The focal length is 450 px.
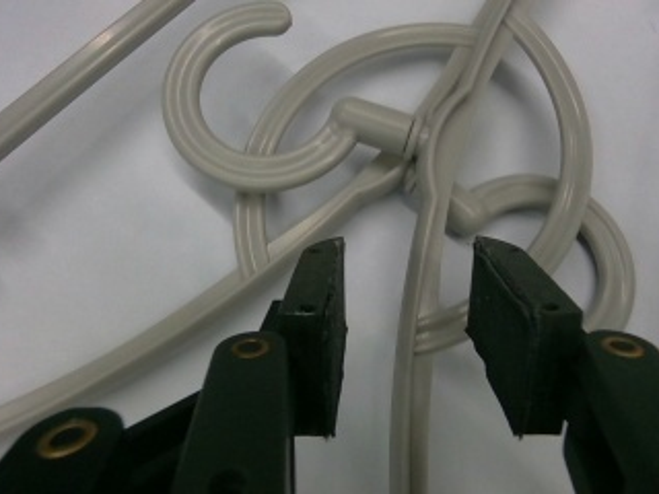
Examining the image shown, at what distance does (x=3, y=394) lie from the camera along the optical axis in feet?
0.471

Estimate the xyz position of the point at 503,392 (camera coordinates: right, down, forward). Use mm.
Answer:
(32, 27, 79)

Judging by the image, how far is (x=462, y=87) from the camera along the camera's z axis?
0.143m

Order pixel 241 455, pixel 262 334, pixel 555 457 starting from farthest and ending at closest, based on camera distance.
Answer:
pixel 555 457
pixel 262 334
pixel 241 455

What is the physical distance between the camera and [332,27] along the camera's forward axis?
0.174 metres

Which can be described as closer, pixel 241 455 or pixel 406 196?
pixel 241 455

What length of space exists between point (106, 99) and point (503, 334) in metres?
0.162

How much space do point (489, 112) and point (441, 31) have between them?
33 mm

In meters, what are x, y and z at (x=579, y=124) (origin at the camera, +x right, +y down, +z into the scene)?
(0.081, -0.040, 0.138)

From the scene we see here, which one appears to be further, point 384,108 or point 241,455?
point 384,108

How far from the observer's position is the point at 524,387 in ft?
0.234

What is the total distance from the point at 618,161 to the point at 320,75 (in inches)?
4.29

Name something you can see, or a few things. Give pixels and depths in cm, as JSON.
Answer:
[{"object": "hooks", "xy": [421, 132], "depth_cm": 13.3}]

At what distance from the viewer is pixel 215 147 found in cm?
13.8

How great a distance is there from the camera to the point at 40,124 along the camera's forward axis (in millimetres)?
150

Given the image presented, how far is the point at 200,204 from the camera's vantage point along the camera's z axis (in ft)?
0.513

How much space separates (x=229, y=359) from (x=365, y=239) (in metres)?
0.086

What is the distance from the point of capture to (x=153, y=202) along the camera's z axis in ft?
0.519
